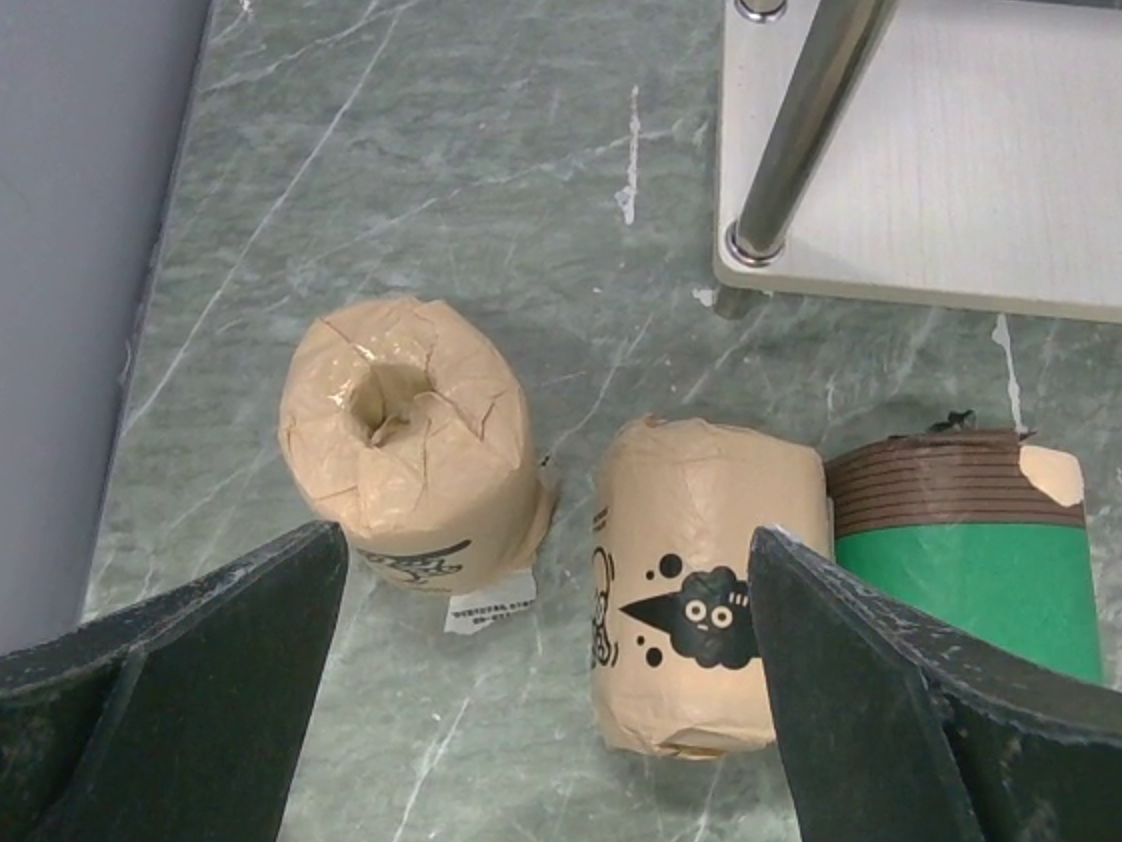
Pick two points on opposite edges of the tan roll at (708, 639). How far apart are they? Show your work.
True size: about 13.5 cm
Opposite edges: (704, 757), (717, 426)
Size in the image = sqrt((717 - 704)^2 + (757 - 426)^2) = 331 px
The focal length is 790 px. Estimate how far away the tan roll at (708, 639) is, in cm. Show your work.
Distance from the camera = focal length * true size / size in the image = 790 * 13.5 / 331 = 32.2 cm
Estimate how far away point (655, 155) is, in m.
0.49
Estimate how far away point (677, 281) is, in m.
0.47
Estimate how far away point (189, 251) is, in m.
0.46
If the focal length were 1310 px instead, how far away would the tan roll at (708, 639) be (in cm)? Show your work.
Distance from the camera = focal length * true size / size in the image = 1310 * 13.5 / 331 = 53.4 cm
